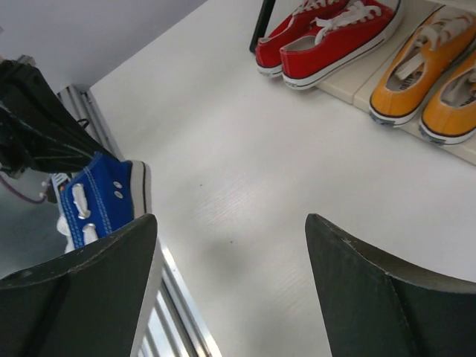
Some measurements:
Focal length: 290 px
How much farther forward along the gripper's axis is the outer blue shoe at (108,195) than the fingertips?
(a) 1 inch
(b) 2 inches
(c) 4 inches
(d) 3 inches

d

Does reaching the outer blue shoe at (108,195) mean moving the hand left or right?
(a) left
(b) right

a

